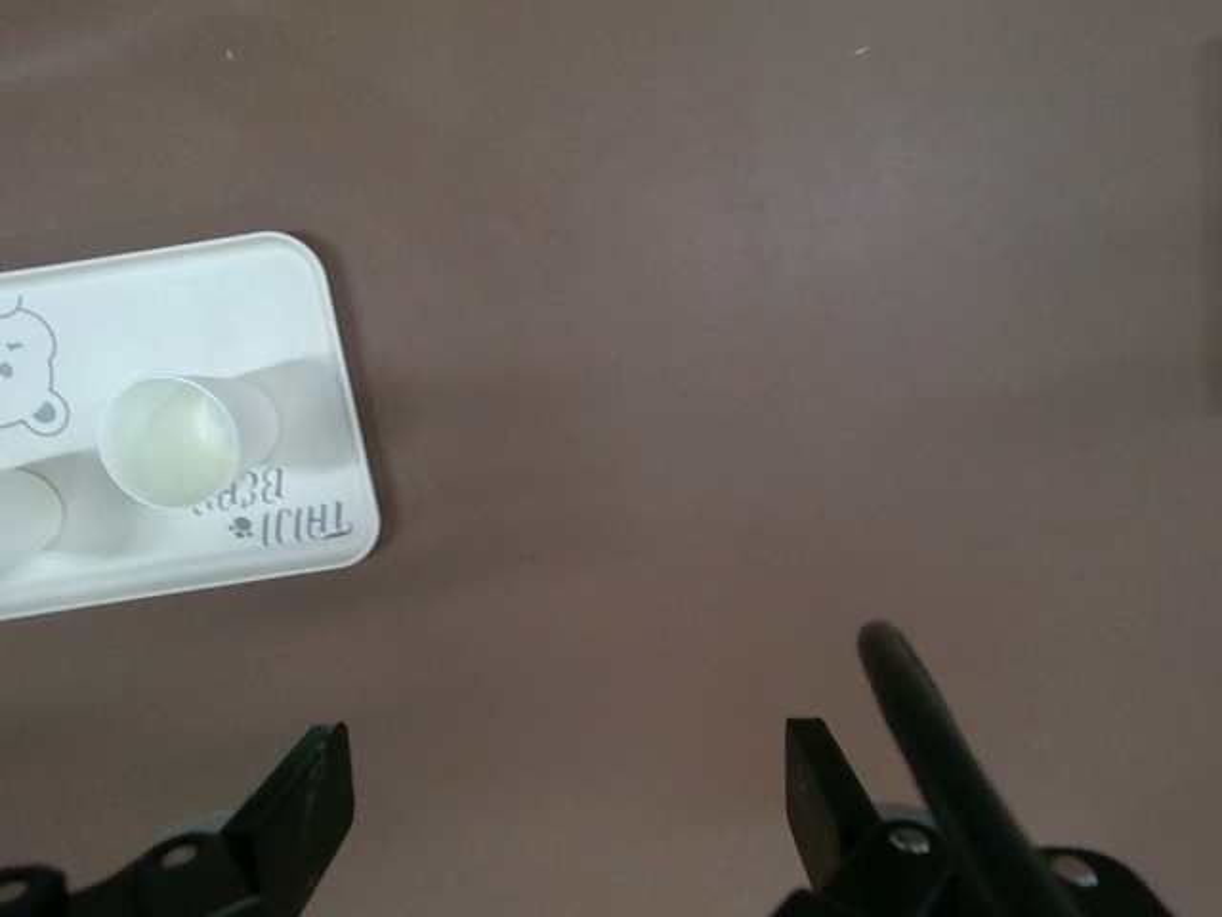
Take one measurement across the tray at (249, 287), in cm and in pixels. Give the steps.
True span ≈ 22.5 cm
Opposite edges: (141, 253), (193, 589)
Apparent span = √((193 − 141)² + (589 − 253)²) = 340 px
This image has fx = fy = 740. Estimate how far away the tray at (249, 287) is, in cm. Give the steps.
Depth = focal length × true span / apparent span = 740 × 22.5 / 340 = 49.0 cm
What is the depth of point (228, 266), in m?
0.465
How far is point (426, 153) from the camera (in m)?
0.458
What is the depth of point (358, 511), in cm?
50.0
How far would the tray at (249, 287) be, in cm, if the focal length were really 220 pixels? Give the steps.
Depth = focal length × true span / apparent span = 220 × 22.5 / 340 = 14.6 cm
